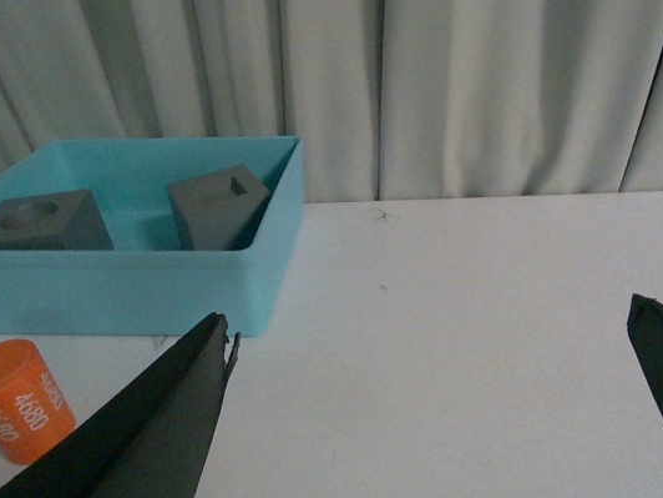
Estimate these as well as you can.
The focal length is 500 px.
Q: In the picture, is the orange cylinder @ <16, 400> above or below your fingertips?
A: Below
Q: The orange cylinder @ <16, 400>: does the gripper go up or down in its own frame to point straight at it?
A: down
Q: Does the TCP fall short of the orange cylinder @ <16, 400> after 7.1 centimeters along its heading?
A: Yes
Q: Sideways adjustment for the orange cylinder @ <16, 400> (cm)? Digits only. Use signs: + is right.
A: -24.3
